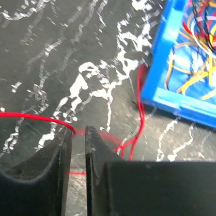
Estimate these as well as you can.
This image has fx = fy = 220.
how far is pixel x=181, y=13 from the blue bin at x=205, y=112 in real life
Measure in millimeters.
96
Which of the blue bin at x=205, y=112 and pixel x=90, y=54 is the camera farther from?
pixel x=90, y=54
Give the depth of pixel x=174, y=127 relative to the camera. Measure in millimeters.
272
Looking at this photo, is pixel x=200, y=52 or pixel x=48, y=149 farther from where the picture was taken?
pixel x=200, y=52
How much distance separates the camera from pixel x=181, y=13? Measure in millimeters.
174
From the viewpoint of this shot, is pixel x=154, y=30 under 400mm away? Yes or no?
Yes
